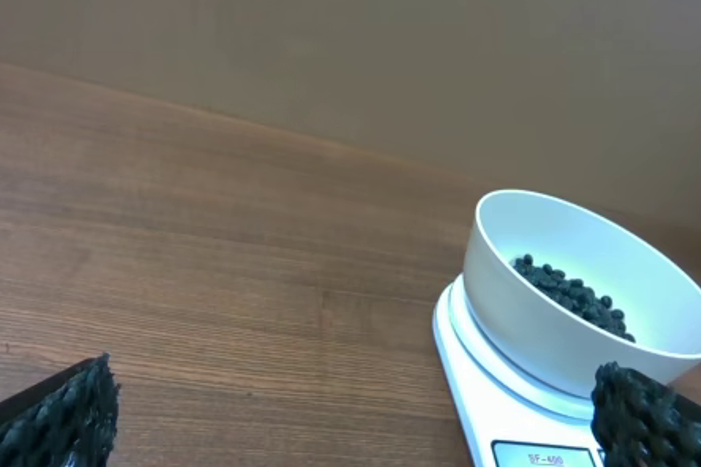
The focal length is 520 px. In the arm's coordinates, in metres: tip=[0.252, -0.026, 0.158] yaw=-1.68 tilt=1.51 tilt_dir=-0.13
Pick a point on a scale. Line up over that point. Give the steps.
Scale: pixel (526, 421)
Where the gripper would land: below the image
Gap right in the image ≈ 0.145 m
Gap up in the image ≈ 0.136 m
Image right, in the arm's axes = (cos(yaw), sin(yaw)) = (cos(-1.68), sin(-1.68)) = (-0.109, -0.994)
Image up, in the arm's axes = (-sin(yaw), cos(yaw)) = (0.994, -0.109)
Move = gap right · image right + gap up · image up = 0.145 · (-0.109, -0.994) + 0.136 · (0.994, -0.109) = (0.119, -0.159) m
Target = tip + move = (0.252, -0.026) + (0.119, -0.159) = (0.371, -0.185) m
Length of the move = √(0.119² + (-0.159)²) = 0.199 m
Lined up already (within 0.02 m)? 0.199 ≥ 0.02, so no
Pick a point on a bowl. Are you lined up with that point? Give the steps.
Bowl: pixel (532, 224)
Where the gripper would land: below the image
Gap right in the image ≈ 0.165 m
Gap up in the image ≈ 0.282 m
Image right, in the arm's axes = (cos(yaw), sin(yaw)) = (cos(-1.68), sin(-1.68)) = (-0.109, -0.994)
Image up, in the arm's axes = (-sin(yaw), cos(yaw)) = (0.994, -0.109)
Move = gap right · image right + gap up · image up = 0.165 · (-0.109, -0.994) + 0.282 · (0.994, -0.109) = (0.262, -0.195) m
Target = tip + move = (0.252, -0.026) + (0.262, -0.195) = (0.514, -0.221) m
Length of the move = √(0.262² + (-0.195)²) = 0.327 m
Lined up (within 0.02 m)? 0.327 ≥ 0.02, so no
